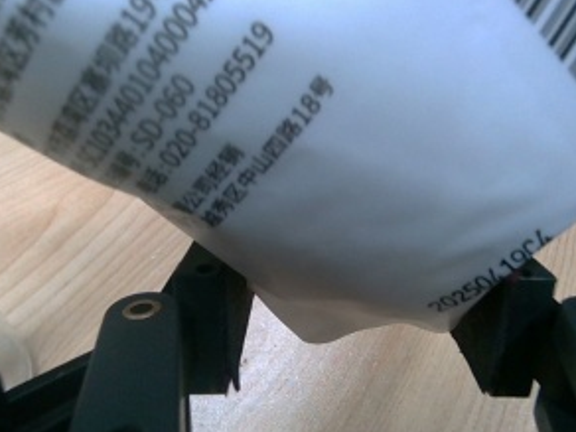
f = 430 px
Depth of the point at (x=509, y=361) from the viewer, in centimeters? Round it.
7
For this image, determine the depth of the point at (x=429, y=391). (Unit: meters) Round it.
0.14
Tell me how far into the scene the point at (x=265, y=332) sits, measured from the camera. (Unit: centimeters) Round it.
16
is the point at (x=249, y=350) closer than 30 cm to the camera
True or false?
true
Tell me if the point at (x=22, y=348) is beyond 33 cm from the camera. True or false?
false
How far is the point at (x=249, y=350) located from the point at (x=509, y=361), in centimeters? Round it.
10
